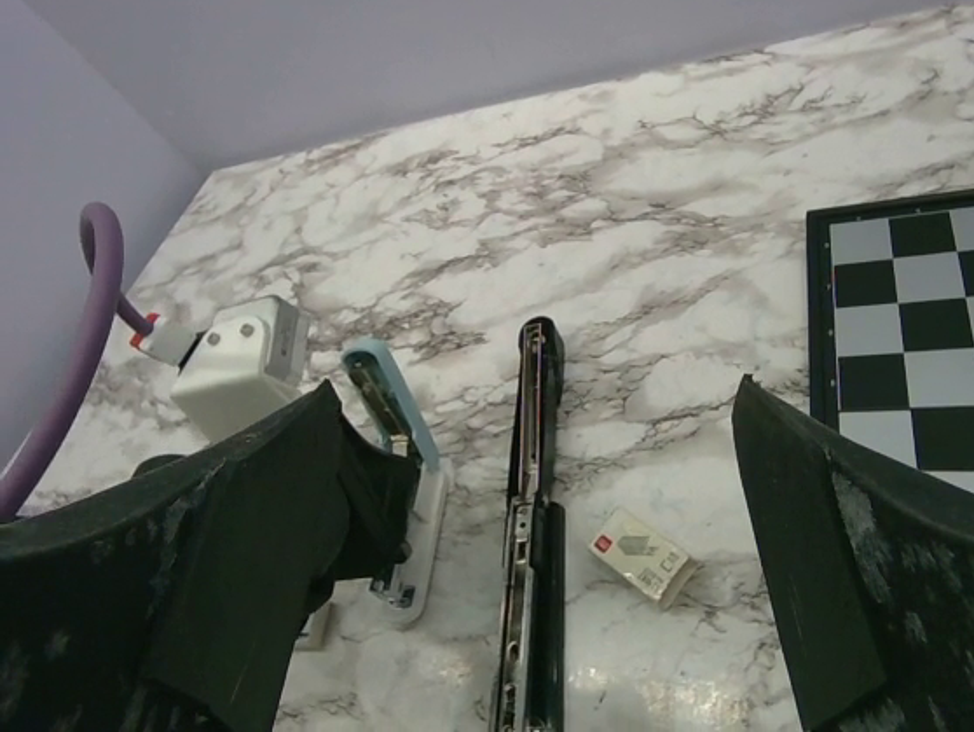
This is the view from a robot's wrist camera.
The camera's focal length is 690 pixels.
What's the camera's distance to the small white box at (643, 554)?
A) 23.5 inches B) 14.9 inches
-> B) 14.9 inches
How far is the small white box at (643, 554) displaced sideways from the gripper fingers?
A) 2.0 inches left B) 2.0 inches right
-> B) 2.0 inches right
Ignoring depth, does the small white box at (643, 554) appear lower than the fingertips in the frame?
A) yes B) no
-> A) yes
